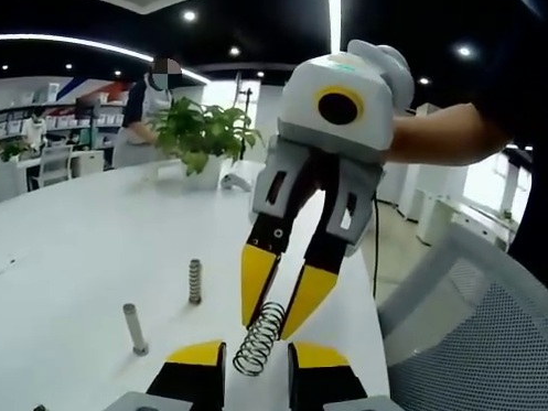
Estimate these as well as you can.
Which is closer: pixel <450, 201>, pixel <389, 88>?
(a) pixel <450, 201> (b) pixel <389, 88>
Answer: b
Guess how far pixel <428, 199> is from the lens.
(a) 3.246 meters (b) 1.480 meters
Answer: a
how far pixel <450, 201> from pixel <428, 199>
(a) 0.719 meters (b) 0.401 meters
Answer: b
